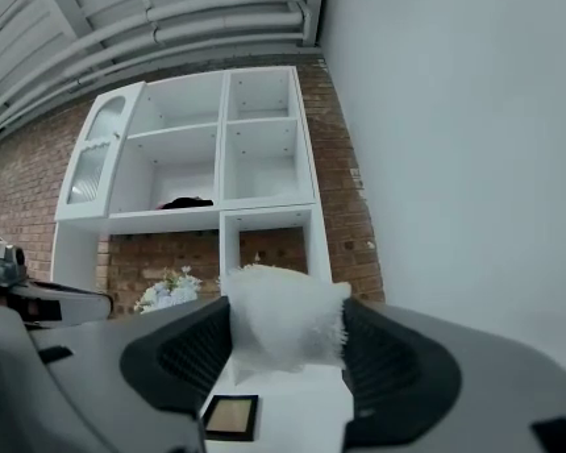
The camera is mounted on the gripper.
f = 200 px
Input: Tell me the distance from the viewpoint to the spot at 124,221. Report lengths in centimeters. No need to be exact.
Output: About 60 cm
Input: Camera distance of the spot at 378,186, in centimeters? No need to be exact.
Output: About 77 cm
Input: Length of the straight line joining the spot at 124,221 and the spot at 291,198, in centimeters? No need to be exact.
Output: About 59 cm
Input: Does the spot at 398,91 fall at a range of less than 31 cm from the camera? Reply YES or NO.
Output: NO
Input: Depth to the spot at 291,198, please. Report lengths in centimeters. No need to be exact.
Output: About 57 cm
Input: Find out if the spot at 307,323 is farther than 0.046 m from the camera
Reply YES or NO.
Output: YES
